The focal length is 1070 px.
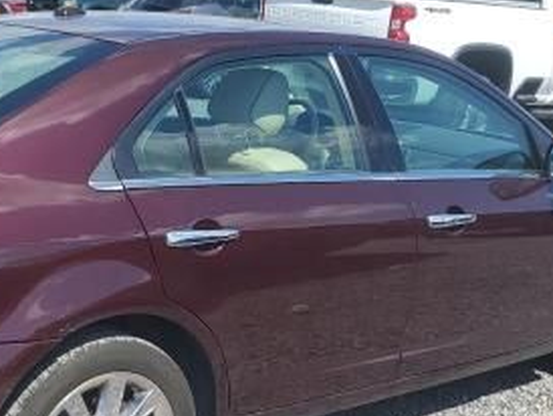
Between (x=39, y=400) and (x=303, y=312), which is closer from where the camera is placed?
(x=39, y=400)

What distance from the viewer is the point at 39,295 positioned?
9.39 ft

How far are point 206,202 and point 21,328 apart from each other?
0.75 m

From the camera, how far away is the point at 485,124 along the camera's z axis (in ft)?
15.0

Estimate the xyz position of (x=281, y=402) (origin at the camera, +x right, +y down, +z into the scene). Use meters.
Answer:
(0.02, 0.67, 3.65)

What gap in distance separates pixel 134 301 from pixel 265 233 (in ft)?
1.82

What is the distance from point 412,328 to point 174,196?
1.23 meters

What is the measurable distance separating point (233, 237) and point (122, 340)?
494 millimetres

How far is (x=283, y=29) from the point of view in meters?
3.95

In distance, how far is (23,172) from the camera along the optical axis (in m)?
2.94

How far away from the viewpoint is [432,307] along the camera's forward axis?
4077 mm

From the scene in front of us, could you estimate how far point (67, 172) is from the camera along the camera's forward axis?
3019 mm

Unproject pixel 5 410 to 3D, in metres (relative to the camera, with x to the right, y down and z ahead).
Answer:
(-0.76, 0.57, 2.92)

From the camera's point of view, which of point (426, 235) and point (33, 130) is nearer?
point (33, 130)

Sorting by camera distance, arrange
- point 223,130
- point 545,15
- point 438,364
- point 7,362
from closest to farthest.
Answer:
point 7,362 < point 223,130 < point 438,364 < point 545,15

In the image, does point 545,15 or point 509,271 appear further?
point 545,15

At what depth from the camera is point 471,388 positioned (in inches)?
198

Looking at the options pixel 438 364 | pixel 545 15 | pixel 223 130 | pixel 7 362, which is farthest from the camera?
pixel 545 15

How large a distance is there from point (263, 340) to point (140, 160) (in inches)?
29.0

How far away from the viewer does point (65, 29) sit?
3762mm

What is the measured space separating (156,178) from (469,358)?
1733 millimetres

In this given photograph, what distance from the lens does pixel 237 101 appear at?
361cm

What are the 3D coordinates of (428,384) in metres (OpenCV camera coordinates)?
(0.59, 0.69, 4.23)
